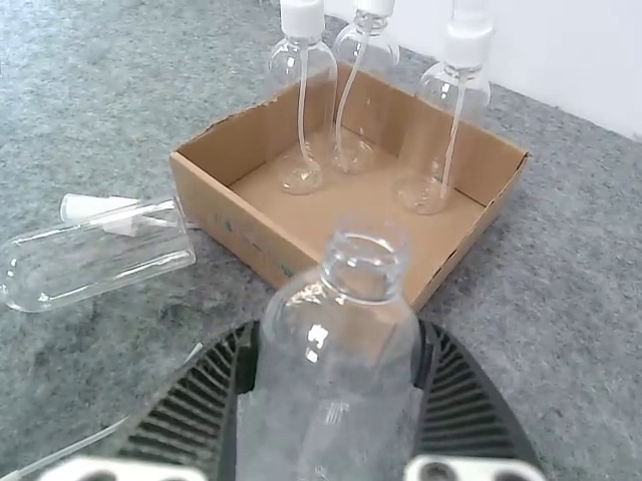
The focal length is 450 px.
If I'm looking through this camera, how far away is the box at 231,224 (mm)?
about 253 mm
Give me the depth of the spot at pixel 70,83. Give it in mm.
about 380 mm
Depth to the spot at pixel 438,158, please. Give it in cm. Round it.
about 30 cm
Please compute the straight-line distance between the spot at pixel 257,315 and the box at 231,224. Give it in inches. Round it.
about 2 in
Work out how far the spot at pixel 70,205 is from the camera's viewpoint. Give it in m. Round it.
about 0.27 m
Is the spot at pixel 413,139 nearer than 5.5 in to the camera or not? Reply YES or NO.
NO
